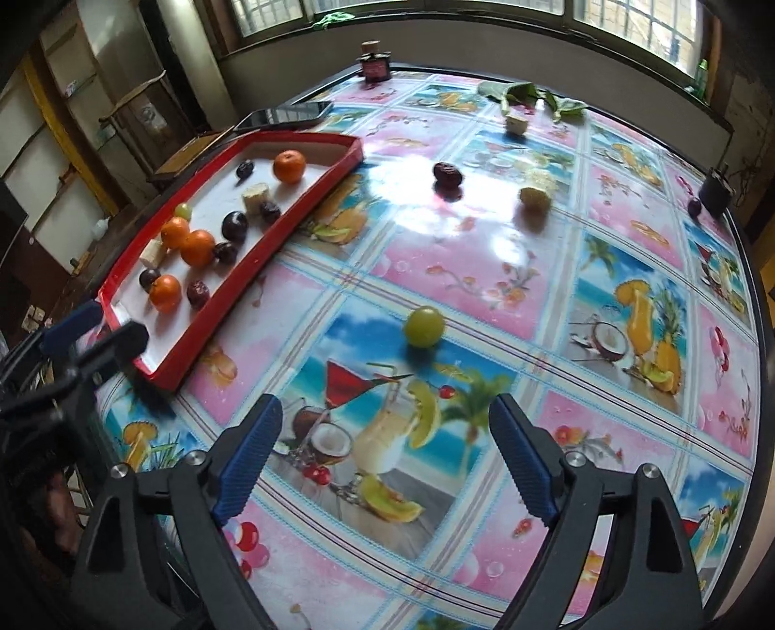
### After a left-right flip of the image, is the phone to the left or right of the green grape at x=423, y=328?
right

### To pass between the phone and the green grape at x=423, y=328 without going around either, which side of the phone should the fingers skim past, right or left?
right

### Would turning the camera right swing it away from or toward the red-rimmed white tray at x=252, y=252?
away from

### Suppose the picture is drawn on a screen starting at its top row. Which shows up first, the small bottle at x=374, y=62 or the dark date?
the small bottle

